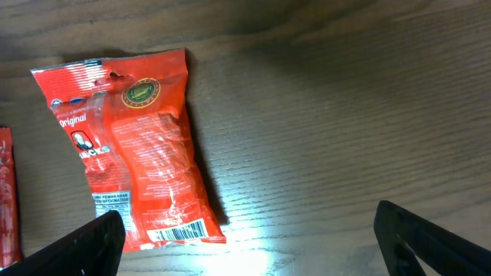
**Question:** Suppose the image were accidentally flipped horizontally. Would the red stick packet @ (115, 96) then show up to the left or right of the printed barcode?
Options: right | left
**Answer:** right

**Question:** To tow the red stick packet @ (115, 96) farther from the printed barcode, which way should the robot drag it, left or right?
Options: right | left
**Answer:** left

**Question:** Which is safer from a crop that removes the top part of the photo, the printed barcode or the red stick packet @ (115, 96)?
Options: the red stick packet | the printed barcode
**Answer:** the printed barcode

